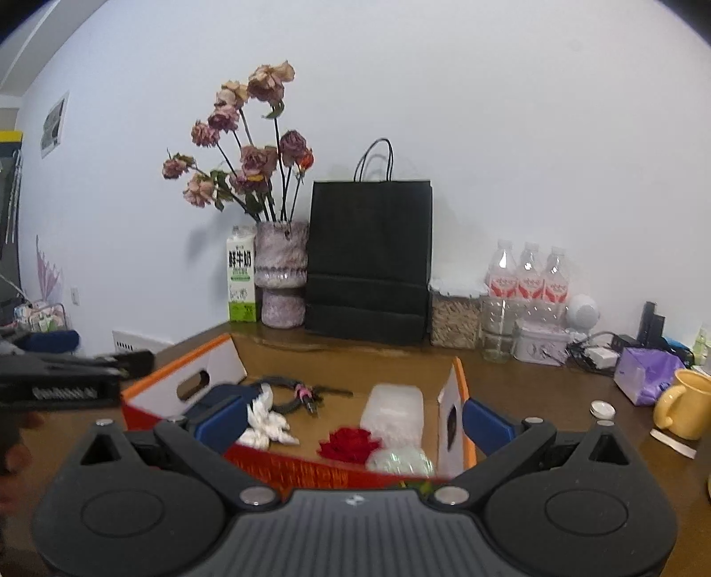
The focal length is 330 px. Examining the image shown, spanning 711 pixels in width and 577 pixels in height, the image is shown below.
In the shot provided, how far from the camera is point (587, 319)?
58.8 cm

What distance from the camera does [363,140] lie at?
695mm

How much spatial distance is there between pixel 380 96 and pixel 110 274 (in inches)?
46.93

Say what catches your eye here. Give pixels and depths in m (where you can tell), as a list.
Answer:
- red flower (348, 444): 0.287 m
- clear ball (400, 462)
- clear plastic pack (393, 412)
- yellow mug (682, 403)
- black cable (289, 392)

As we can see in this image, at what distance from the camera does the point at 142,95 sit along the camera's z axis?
83.0cm

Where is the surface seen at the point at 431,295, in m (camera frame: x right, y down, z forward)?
(0.148, -0.049, 0.644)

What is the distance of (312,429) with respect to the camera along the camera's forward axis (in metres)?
0.372

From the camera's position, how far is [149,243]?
963mm

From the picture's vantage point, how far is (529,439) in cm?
7.6

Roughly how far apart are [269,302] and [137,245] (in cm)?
67.4

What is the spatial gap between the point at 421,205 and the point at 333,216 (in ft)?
0.600

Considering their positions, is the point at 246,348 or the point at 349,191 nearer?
the point at 246,348

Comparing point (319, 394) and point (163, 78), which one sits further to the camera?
point (163, 78)

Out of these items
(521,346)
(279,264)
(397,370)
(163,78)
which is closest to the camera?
(397,370)

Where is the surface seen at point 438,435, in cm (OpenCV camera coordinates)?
(9.5, 13.5, 36.2)

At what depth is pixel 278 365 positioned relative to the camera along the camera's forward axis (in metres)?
0.470

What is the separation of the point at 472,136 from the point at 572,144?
0.243 meters

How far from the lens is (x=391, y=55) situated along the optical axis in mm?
612
